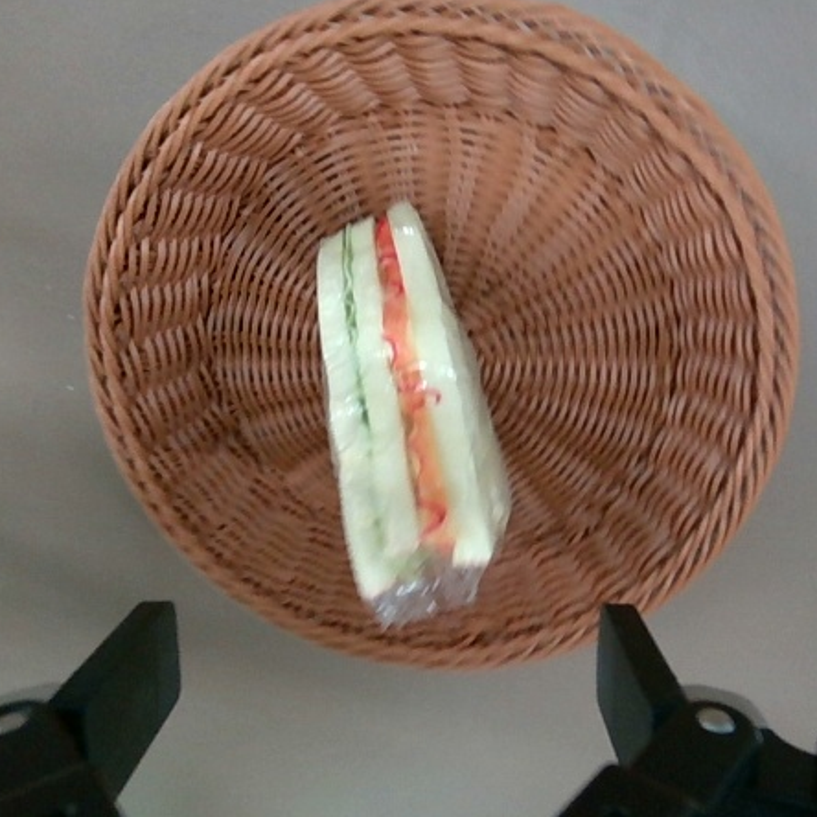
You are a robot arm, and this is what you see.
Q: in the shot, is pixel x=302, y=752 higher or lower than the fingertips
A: lower
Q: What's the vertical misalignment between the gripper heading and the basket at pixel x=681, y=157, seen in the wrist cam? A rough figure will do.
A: 12 cm up
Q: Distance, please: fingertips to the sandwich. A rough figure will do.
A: 10 cm
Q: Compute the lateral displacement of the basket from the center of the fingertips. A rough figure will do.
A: 10 cm right
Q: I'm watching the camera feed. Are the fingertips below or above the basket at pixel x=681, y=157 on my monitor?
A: below
